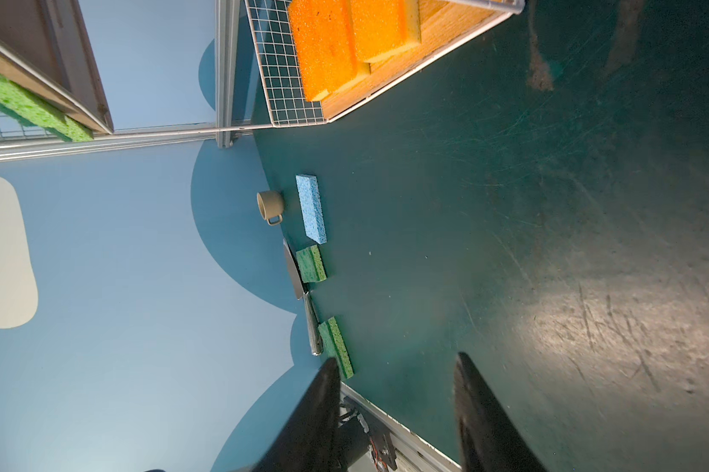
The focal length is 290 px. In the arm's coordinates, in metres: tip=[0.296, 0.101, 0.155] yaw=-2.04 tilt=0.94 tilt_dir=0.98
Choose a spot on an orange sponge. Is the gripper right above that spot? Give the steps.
Orange sponge: pixel (384, 6)
Where the gripper would land: (586, 246)
Offset right in the image ≈ -0.164 m
Offset up in the image ≈ 0.144 m
Image right, in the arm's axes = (cos(yaw), sin(yaw)) = (cos(-2.04), sin(-2.04)) = (-0.452, -0.892)
Image up, in the arm's axes = (-sin(yaw), cos(yaw)) = (0.892, -0.452)
Move = offset right · image right + offset up · image up = -0.164 · (-0.452, -0.892) + 0.144 · (0.892, -0.452) = (0.203, 0.081) m
New position = tip + move = (0.296, 0.101) + (0.203, 0.081) = (0.499, 0.182) m
Distance to move = √(0.203² + 0.081²) = 0.219 m
Lined up (within 0.02 m)? 0.219 ≥ 0.02, so no
